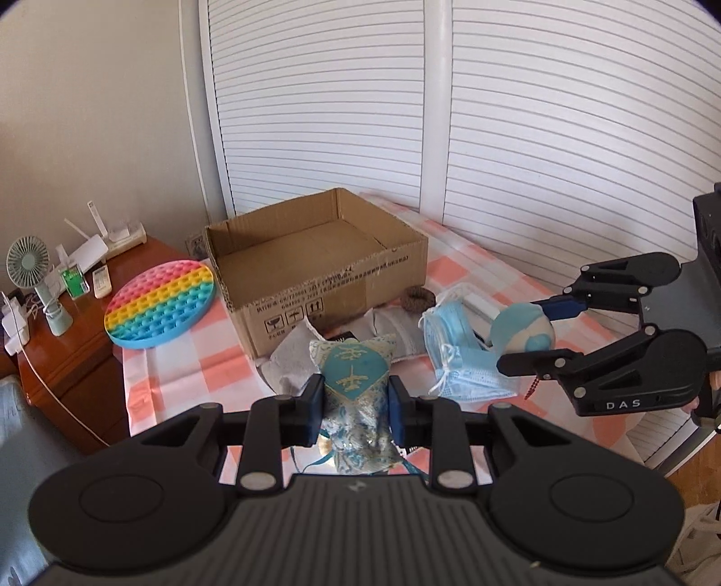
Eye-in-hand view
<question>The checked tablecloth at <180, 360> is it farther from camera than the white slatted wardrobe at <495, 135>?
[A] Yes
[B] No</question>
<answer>B</answer>
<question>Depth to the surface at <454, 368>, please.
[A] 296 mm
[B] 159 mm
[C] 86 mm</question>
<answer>A</answer>
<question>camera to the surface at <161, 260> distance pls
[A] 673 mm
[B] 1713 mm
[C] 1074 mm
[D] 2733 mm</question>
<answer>A</answer>
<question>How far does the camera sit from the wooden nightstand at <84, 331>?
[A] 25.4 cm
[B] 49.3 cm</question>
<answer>B</answer>
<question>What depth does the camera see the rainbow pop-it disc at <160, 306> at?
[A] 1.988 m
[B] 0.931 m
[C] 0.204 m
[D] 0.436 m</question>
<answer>D</answer>
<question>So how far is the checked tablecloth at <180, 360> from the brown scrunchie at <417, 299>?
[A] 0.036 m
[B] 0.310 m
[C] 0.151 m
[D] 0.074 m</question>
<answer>B</answer>
